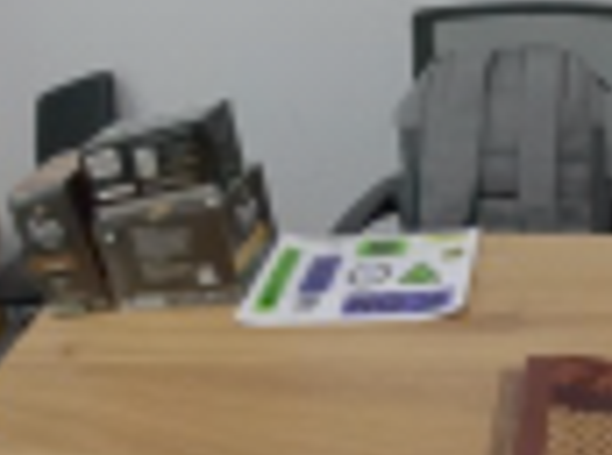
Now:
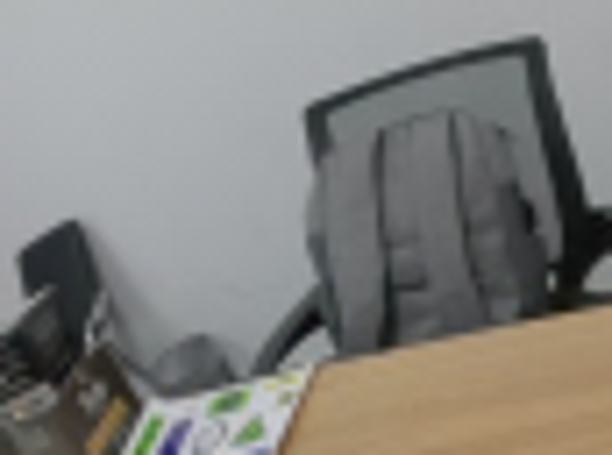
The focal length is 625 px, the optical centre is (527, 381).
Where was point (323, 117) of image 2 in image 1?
[430, 26]
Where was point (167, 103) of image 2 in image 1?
out of view
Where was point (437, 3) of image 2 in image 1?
out of view
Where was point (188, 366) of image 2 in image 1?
hidden
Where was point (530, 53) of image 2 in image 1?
out of view
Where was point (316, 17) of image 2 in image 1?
out of view
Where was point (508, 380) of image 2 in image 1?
out of view
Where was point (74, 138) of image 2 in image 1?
out of view
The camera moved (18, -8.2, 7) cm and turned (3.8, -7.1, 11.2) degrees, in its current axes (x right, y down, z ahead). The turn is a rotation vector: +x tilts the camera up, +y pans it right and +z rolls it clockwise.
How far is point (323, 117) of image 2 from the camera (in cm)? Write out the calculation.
In image 1: (430, 26)
Lens distortion: too large to triangulate
Estimated depth ≈ 92.2 cm
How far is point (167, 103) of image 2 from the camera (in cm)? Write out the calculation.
In image 1: out of view, so can't triangulate
Estimated depth ≈ 131.7 cm
